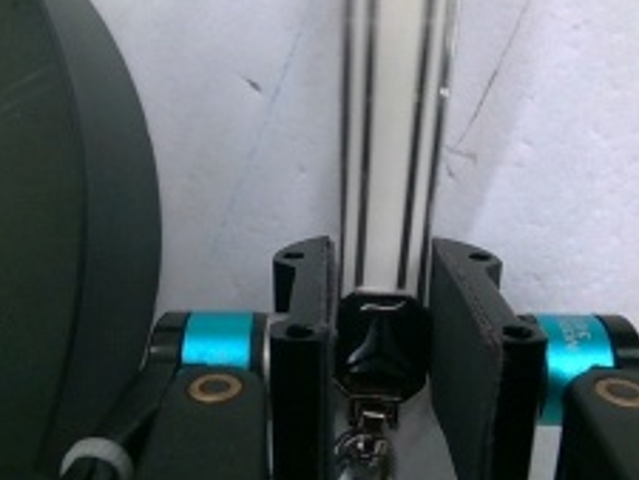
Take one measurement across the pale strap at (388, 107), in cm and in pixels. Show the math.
Actual size ≈ 1.5 cm
Opposite edges: (344, 106), (444, 109)
Size in pixels = sqrt((444 - 344)^2 + (109 - 106)^2) = 100 px
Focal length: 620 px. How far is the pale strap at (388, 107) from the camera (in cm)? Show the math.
Depth = focal length * actual size / size in pixels = 620 * 1.5 / 100 = 9.3 cm
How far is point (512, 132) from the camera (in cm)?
10.8
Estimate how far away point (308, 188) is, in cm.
11.2
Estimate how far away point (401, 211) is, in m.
0.091
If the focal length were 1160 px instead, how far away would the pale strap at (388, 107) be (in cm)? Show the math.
Depth = focal length * actual size / size in pixels = 1160 * 1.5 / 100 = 17.4 cm
